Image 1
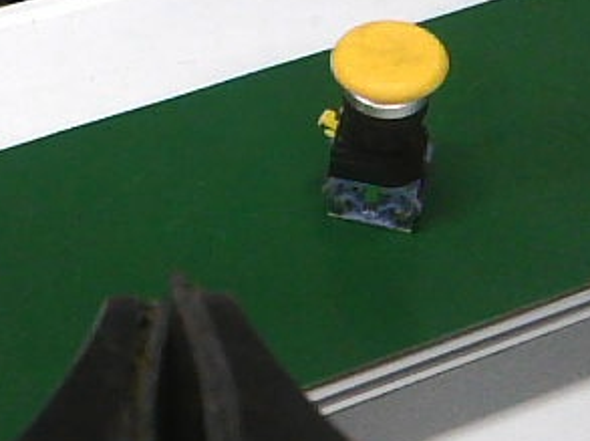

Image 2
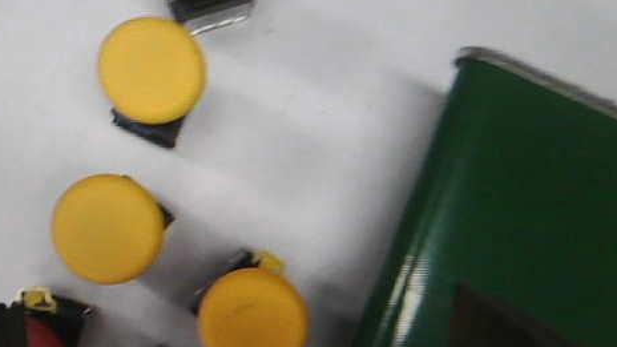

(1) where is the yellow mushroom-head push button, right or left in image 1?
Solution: right
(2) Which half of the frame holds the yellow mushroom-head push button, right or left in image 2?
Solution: left
